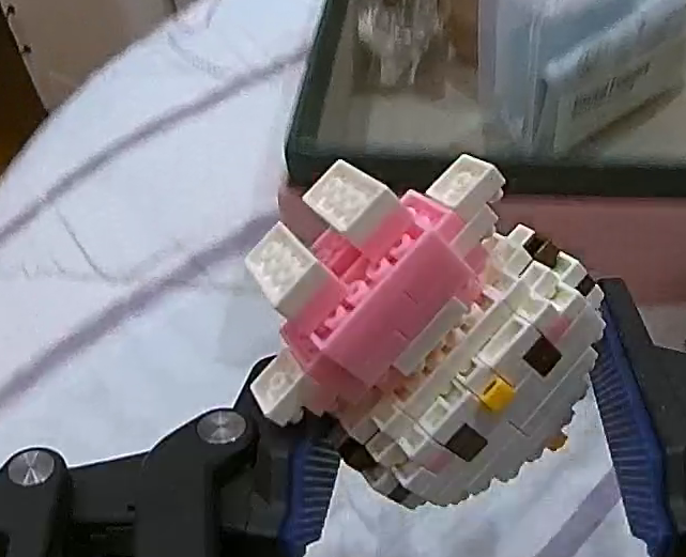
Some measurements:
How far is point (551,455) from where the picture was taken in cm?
16.1
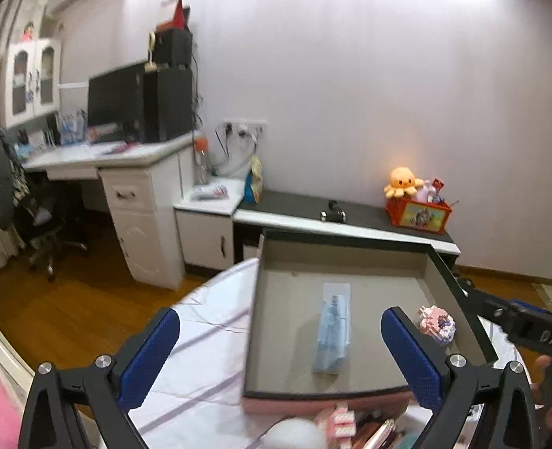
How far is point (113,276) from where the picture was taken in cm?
122.4
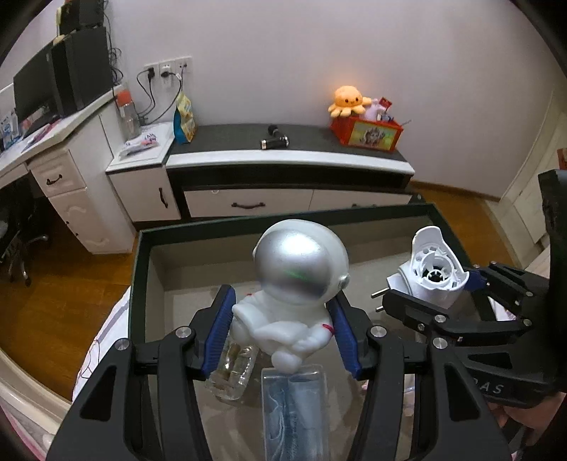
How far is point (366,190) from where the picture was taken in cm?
99.8
